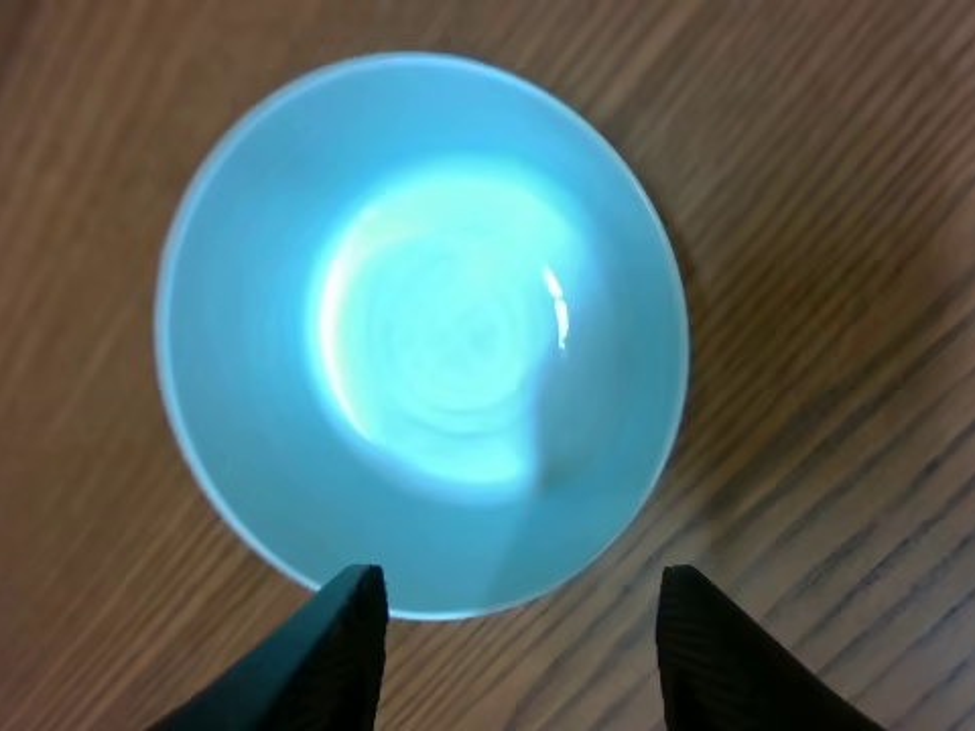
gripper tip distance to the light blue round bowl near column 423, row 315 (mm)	105
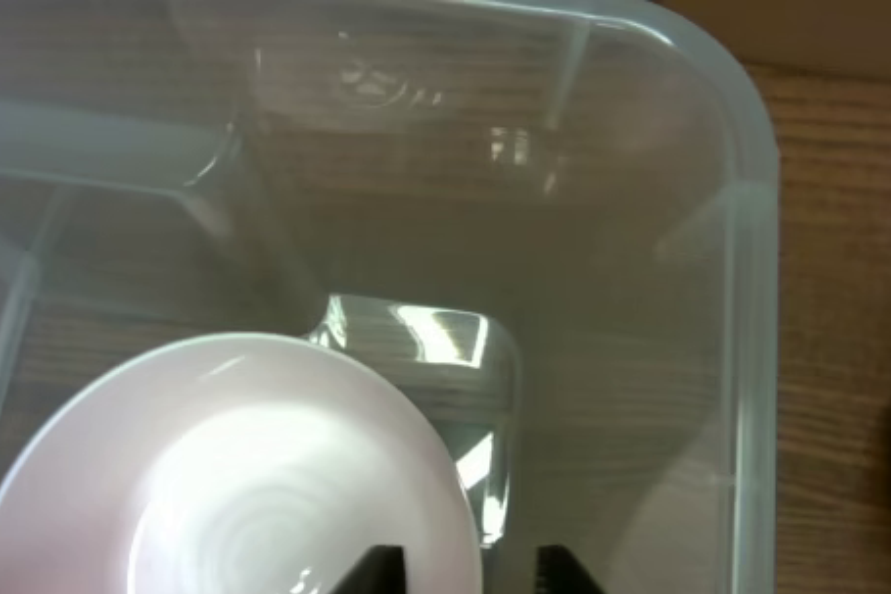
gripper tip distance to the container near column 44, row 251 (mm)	179
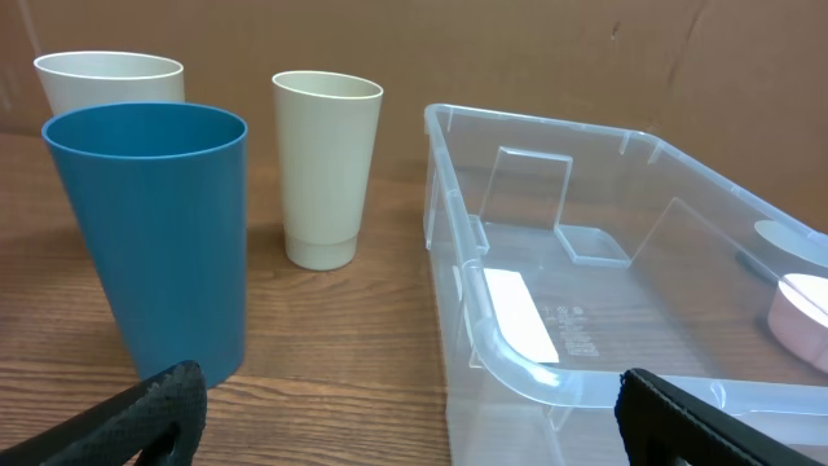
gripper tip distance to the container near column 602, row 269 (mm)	426
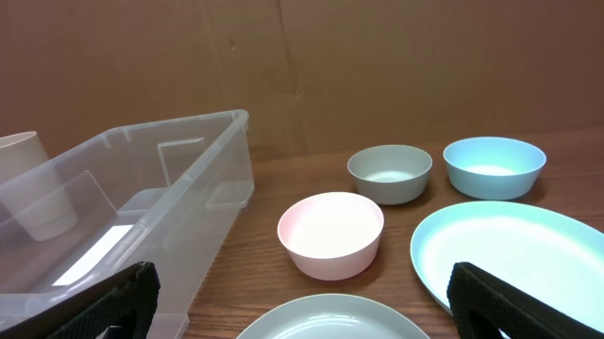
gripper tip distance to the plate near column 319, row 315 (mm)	218
